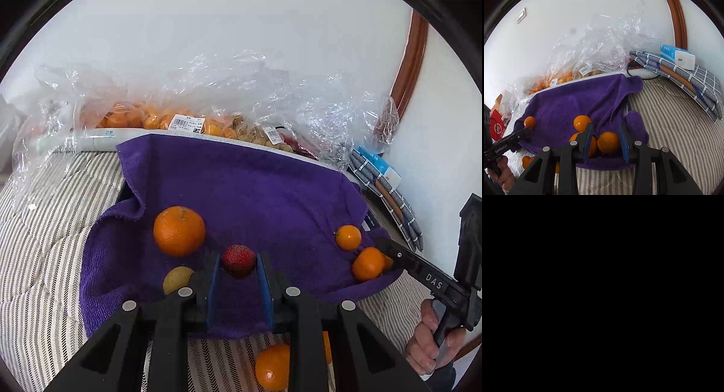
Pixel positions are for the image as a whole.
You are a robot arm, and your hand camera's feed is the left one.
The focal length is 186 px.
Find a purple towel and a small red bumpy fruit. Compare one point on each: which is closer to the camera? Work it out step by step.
Purple towel: at (241, 193), depth ~ 22.3 cm
Small red bumpy fruit: at (238, 261), depth ~ 10.9 cm
Depths: 10.9 < 22.3
Closer: small red bumpy fruit
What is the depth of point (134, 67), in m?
0.24
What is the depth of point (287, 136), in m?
0.32
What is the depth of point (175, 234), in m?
0.12
